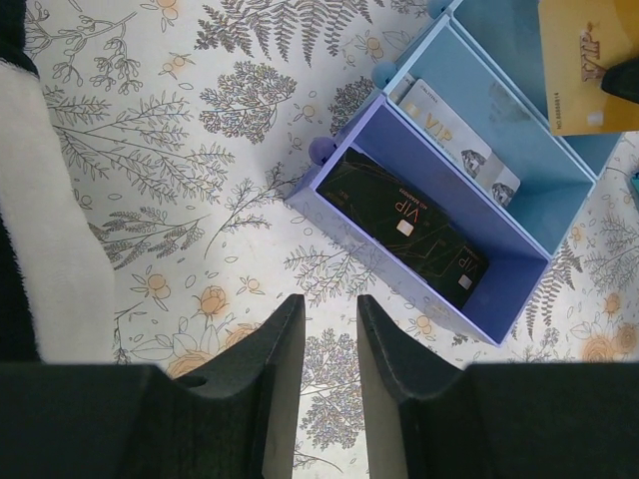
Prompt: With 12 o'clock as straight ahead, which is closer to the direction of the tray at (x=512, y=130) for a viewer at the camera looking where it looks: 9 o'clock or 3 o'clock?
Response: 3 o'clock

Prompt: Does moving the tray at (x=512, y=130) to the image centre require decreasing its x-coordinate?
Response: Yes

